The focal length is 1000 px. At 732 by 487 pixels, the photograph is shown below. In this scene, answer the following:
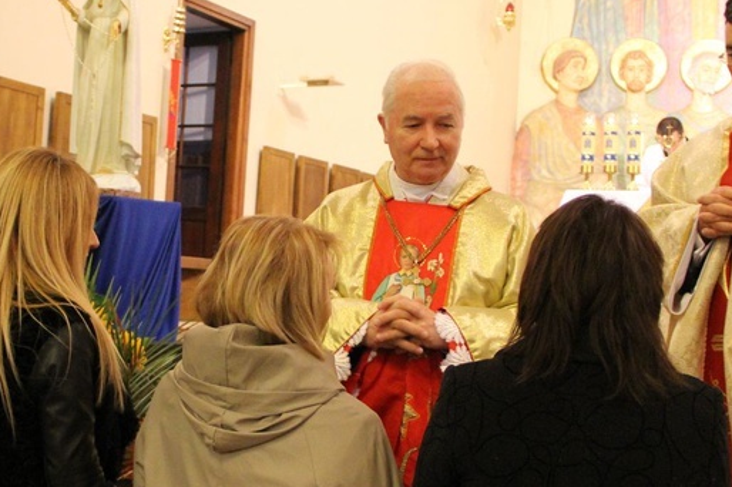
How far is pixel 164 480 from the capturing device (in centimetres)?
182

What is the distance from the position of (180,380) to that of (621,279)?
829 millimetres

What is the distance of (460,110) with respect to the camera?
2.67 m

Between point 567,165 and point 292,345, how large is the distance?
40.6 ft

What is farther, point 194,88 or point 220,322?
point 194,88

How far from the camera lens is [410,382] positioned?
248 centimetres

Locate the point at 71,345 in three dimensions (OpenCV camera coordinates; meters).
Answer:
(-0.55, 0.19, 1.90)

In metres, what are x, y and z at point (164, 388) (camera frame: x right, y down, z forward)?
(-0.38, 0.27, 1.90)

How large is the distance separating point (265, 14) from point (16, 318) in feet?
25.5

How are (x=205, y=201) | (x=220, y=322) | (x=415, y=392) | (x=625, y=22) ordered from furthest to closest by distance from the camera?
(x=625, y=22)
(x=205, y=201)
(x=415, y=392)
(x=220, y=322)

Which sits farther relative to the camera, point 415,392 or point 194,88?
point 194,88

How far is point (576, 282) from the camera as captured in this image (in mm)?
1563

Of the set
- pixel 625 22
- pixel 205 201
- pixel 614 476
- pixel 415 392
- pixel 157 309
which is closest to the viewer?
pixel 614 476

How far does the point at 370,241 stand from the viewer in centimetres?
277

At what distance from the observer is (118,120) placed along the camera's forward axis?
6.13 metres

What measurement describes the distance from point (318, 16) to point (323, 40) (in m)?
0.25

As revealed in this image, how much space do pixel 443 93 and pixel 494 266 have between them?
474mm

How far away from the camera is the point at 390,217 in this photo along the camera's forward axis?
9.10 ft

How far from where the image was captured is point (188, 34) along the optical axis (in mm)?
9802

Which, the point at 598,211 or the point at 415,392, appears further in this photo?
the point at 415,392

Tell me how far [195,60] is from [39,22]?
2958 mm

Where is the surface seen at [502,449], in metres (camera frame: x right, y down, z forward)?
(0.21, 0.32, 1.55)

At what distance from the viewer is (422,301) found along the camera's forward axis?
267 centimetres
